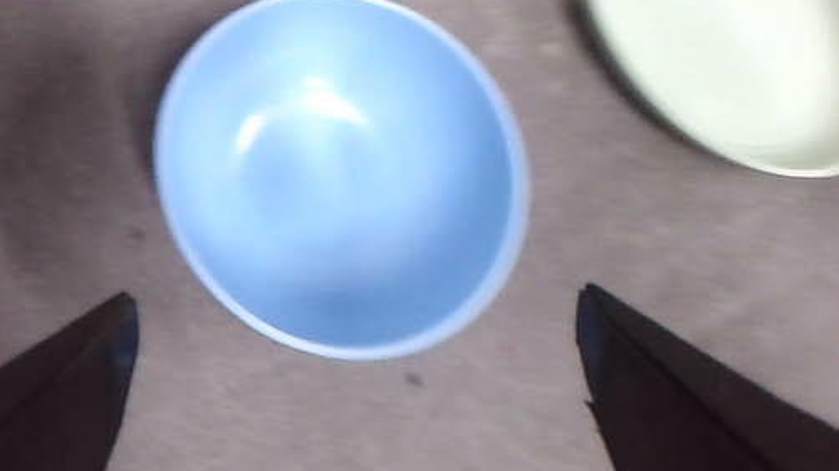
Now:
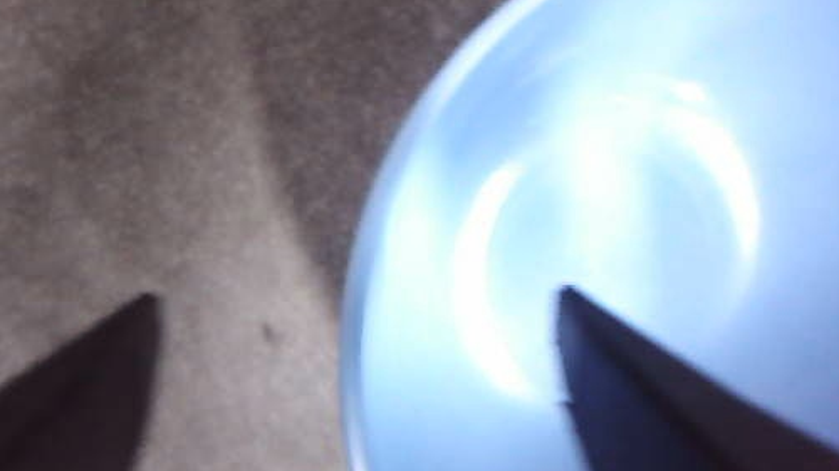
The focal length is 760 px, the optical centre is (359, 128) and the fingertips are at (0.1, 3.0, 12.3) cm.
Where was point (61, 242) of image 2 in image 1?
[21, 186]
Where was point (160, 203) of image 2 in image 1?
[72, 164]
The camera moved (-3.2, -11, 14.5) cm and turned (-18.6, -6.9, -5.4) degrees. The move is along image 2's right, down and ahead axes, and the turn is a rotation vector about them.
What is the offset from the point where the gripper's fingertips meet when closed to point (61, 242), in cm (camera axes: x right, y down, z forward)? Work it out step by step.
Same point in image 1: (21, 186)
Lens distortion: small
Without the rotation = (21, 186) rotated by (18.6, 6.9, 5.4) degrees = (124, -90)
Disparity in y = -90 - 242 = -332 px
Pixels from centre = -90 - 128 = -218 px
Depth = (focal length × move down - pixels from centre × move ahead) / disparity = (760 × (-11) - (-218) × 14.5) / (-332) = (-8360 - (-3161)) / (-332) = -5199 / (-332) = 15.7 cm
Right of the camera = (x - centre x) × depth / focal length = (61 - 359) × 15.7 / 760 = -6.2 cm
Down from the camera = (y - centre y) × depth / focal length = (242 - 128) × 15.7 / 760 = 2.4 cm
Offset = (right, down, depth) - fingertips = (-6.2, 2.4, 15.7) - (0.1, 3.0, 12.3) = (-6.3, -0.6, 3.4) cm
Between the fingers? no
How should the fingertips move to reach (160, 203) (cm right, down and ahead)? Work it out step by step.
Same point in image 1: (72, 164)
Lens distortion: small
Without the rotation = (72, 164) rotated by (18.6, 6.9, 5.4) degrees = (173, -108)
Disparity in y = -108 - 203 = -311 px
Pixels from centre = -108 - 128 = -236 px
Depth = (focal length × move down - pixels from centre × move ahead) / disparity = (760 × (-11) - (-236) × 14.5) / (-311) = (-8360 - (-3422)) / (-311) = -4938 / (-311) = 15.9 cm
Right of the camera = (x - centre x) × depth / focal length = (160 - 359) × 15.9 / 760 = -4.2 cm
Down from the camera = (y - centre y) × depth / focal length = (203 - 128) × 15.9 / 760 = 1.6 cm
Offset = (right, down, depth) - fingertips = (-4.2, 1.6, 15.9) - (0.1, 3.0, 12.3) = (-4.3, -1.4, 3.6) cm
Between the fingers? no
